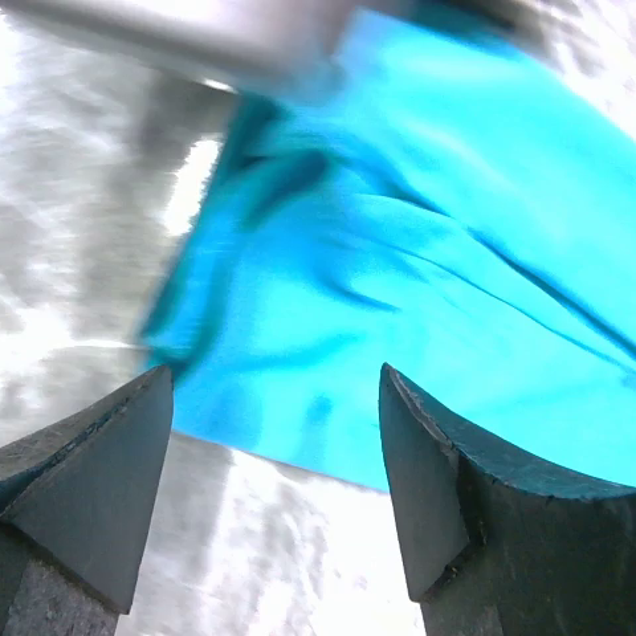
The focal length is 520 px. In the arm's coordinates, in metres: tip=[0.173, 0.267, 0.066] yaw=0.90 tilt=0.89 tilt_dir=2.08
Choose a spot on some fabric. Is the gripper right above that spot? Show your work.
Fabric: at (447, 221)
Where the gripper would land: (215, 353)
Offset right in the picture ~ 0.104 m
Offset up in the picture ~ 0.053 m
Picture right, in the arm's axes = (cos(yaw), sin(yaw)) = (cos(0.90), sin(0.90)) = (0.622, 0.783)
Picture up, in the arm's axes = (-sin(yaw), cos(yaw)) = (-0.783, 0.622)
Move = offset right * picture right + offset up * picture up = 0.104 * (0.622, 0.783) + 0.053 * (-0.783, 0.622) = (0.023, 0.114) m
Goal = tip + move = (0.173, 0.267) + (0.023, 0.114) = (0.196, 0.381) m
Length of the move = sqrt(0.023**2 + 0.114**2) = 0.116 m
Lined up (within 0.02 m)? 0.116 >= 0.02, so no
